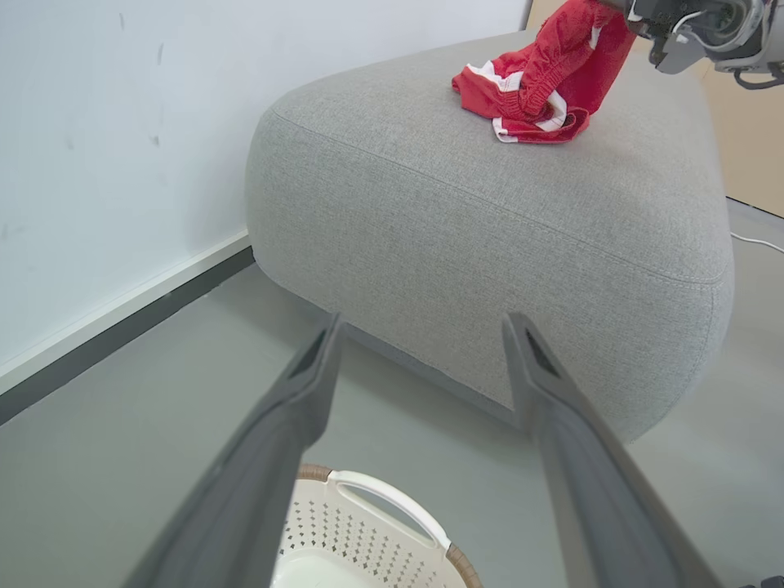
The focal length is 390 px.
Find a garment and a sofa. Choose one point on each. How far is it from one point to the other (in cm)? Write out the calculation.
Garment: pixel (541, 82), depth ≈ 36.8 cm
Sofa: pixel (485, 212), depth ≈ 36.1 cm
Gap across the image ≈ 14.0 cm
Depth gap = 36.8 - 36.1 = 0.7 cm
Distance = √(gap across the image² + depth gap²) = √(14.0² + 0.7²) = 14.0 cm
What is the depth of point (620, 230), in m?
0.34
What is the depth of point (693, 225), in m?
0.36
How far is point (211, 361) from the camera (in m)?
0.55
